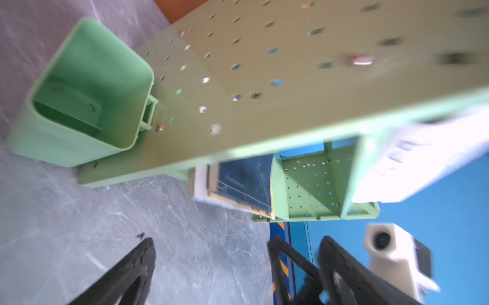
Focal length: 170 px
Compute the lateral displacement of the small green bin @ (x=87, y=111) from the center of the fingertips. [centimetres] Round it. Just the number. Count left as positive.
17
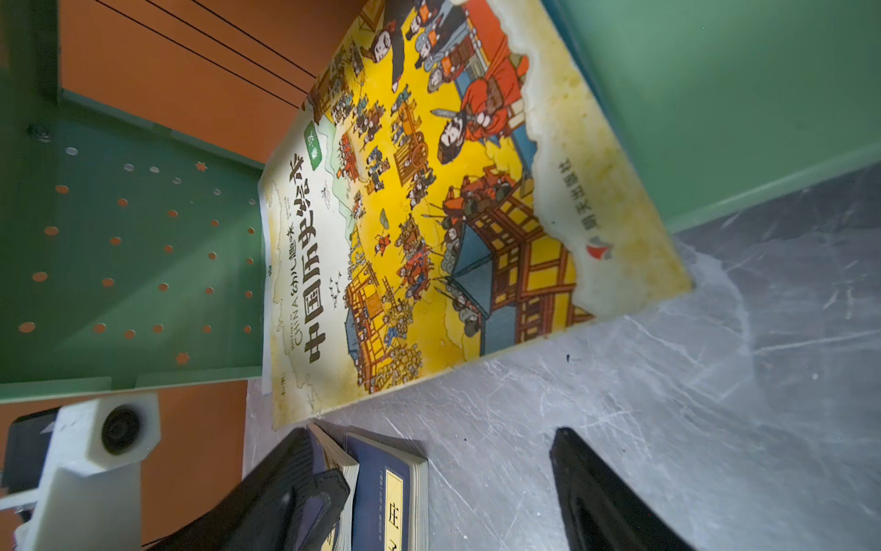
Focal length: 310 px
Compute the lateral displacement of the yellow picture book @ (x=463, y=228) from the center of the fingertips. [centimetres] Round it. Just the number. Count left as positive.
-1
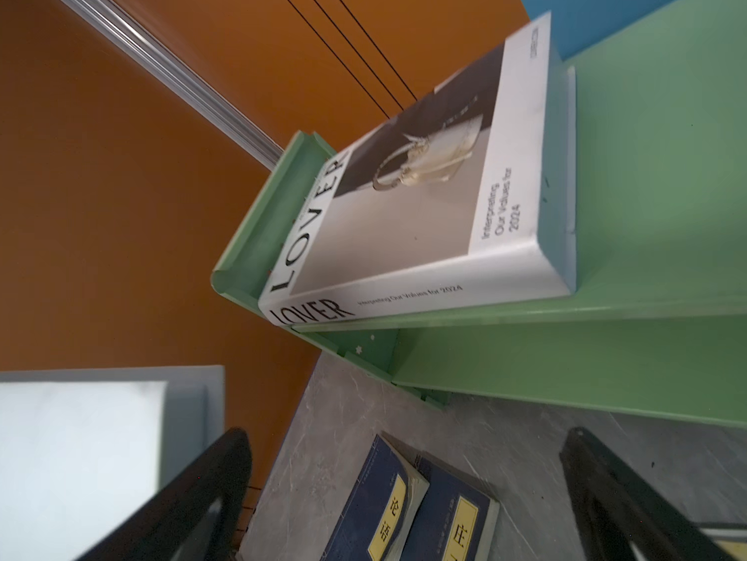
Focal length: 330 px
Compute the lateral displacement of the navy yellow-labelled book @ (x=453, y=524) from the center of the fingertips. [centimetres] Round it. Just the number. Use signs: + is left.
-5
